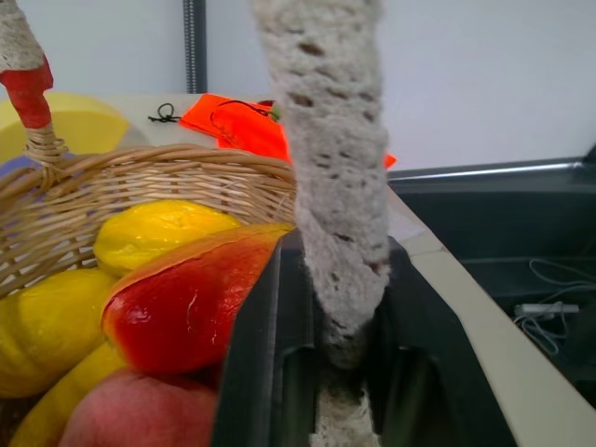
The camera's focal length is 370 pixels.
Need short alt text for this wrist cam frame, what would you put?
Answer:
Gripper over a basket of fruit
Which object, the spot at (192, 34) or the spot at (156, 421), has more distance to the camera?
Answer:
The spot at (192, 34)
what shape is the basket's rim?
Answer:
Rounded, curved
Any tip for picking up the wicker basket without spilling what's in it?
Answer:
Lift it slowly by the handle and keep it level.
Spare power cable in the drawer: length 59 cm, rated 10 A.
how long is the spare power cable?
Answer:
59 cm
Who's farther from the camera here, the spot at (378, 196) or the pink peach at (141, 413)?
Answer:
The pink peach at (141, 413)
